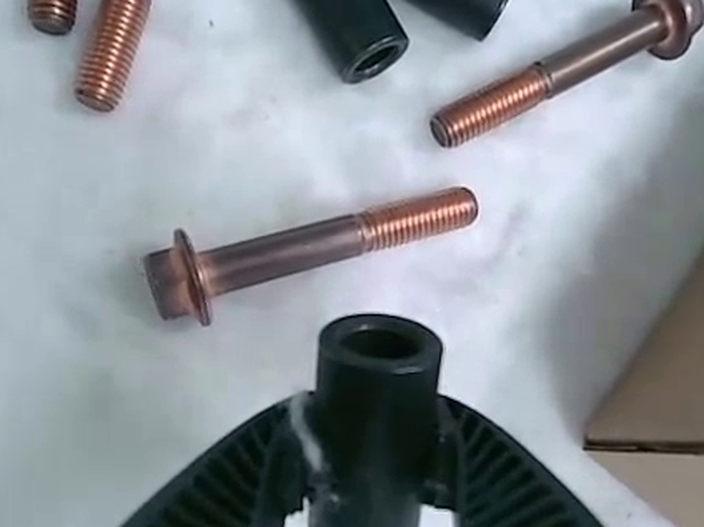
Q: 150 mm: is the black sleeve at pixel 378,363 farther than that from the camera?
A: No
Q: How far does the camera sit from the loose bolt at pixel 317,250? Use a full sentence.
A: Seen from the camera, the loose bolt at pixel 317,250 lies at a depth of 164 mm.
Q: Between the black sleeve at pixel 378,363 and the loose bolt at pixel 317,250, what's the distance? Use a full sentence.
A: Going straight from the black sleeve at pixel 378,363 to the loose bolt at pixel 317,250 covers 59 mm.
